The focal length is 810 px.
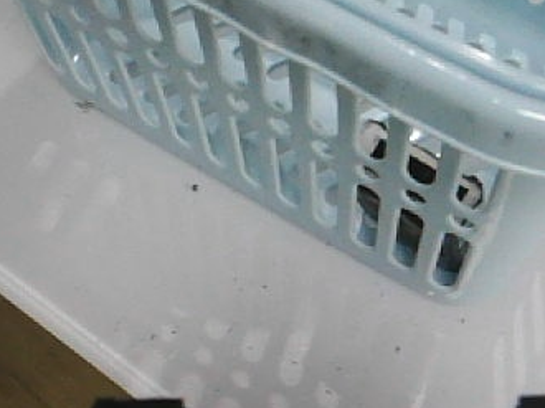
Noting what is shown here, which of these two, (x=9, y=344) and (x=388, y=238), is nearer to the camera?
(x=388, y=238)

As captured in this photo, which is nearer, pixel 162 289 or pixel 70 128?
pixel 162 289

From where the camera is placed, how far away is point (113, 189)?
40.2 cm

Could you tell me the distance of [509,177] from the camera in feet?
0.80

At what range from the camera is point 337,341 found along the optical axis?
360mm

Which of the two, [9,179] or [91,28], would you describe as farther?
[9,179]

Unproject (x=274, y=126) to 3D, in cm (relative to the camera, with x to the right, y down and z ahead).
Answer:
(0.1, -3.0, 31.3)

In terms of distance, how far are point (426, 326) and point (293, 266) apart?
0.07 m

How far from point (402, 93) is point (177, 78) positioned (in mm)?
142

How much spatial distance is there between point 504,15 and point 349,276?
0.17m

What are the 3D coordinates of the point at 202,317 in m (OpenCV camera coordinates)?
(-0.031, 0.051, 0.367)

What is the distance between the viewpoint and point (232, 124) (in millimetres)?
330

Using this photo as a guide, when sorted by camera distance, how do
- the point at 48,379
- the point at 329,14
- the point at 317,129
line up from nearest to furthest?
the point at 329,14, the point at 317,129, the point at 48,379

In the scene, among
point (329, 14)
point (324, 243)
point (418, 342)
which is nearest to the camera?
point (329, 14)

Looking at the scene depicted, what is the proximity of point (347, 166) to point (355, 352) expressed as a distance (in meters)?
0.10

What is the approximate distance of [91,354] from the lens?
0.36 meters

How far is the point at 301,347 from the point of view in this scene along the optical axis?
0.36 metres

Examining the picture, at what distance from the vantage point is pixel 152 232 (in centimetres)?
38.9

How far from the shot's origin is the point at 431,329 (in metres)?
0.36

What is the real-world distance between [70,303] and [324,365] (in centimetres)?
11.8

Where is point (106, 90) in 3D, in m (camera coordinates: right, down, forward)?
(-0.077, -0.053, 0.389)

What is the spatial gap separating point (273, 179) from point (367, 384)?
0.10 m

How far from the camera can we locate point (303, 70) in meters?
0.26
